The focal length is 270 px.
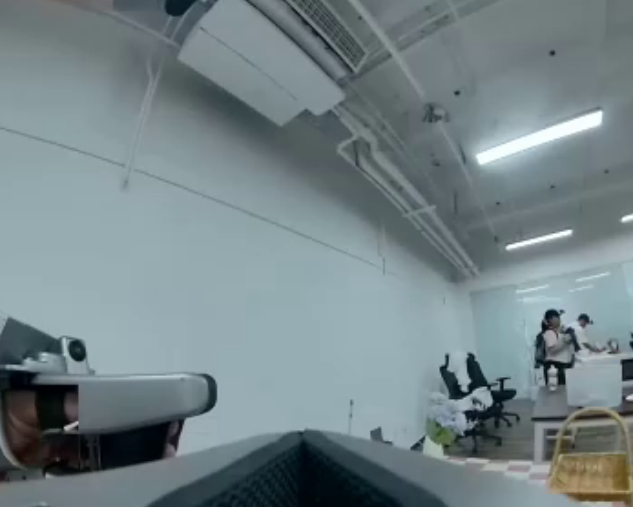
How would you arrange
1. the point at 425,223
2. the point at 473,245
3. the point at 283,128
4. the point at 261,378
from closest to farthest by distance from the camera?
1. the point at 261,378
2. the point at 283,128
3. the point at 425,223
4. the point at 473,245

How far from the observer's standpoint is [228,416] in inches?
47.40

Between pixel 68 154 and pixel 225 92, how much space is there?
1.224 metres

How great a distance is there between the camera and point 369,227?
2907 millimetres

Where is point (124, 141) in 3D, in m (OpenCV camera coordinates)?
(-0.942, -0.584, 1.165)

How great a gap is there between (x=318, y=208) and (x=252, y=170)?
2.204 ft

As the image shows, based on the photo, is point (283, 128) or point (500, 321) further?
point (500, 321)

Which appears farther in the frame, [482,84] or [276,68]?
[482,84]

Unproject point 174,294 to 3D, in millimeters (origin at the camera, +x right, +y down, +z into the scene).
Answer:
(-673, 185, 1192)

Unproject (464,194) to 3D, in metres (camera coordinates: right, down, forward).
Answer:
(2.394, -0.998, 4.191)

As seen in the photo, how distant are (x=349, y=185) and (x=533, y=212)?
3917mm

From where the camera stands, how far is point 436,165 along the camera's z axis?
11.595 ft

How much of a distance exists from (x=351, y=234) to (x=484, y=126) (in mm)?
2079

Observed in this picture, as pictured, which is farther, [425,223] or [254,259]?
[425,223]

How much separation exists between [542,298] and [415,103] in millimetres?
4280

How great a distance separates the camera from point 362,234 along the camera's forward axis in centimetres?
273.9

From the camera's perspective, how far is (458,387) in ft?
9.311

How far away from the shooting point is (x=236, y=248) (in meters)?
1.550

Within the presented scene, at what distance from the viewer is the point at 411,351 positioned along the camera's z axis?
9.554 ft

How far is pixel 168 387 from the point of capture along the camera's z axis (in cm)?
12.8

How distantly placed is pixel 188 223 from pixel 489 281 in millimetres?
5573

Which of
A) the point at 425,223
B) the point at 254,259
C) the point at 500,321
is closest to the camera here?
the point at 254,259

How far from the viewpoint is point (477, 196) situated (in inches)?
121.11
